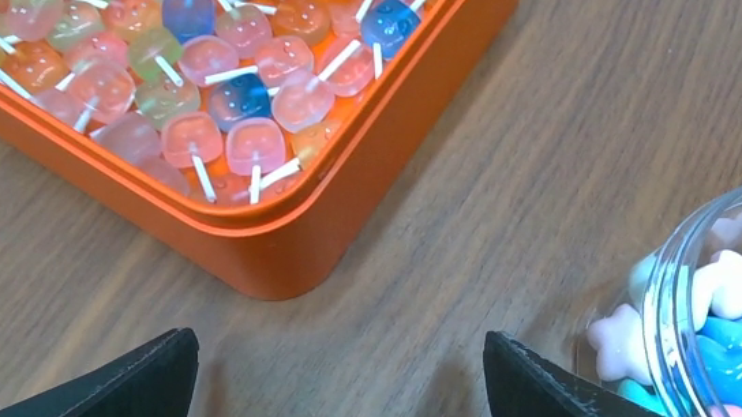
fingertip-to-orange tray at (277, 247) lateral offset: left by 15 millimetres
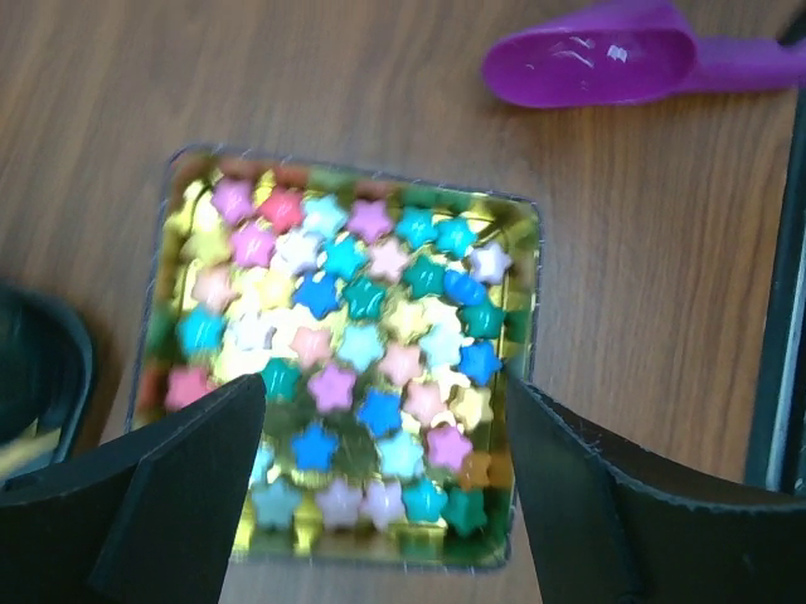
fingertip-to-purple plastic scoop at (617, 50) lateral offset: right by 114 millimetres
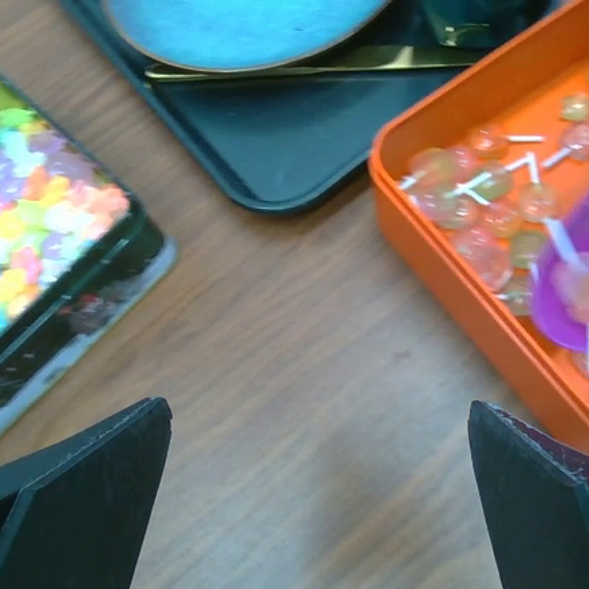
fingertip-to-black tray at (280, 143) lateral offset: left by 31 millimetres
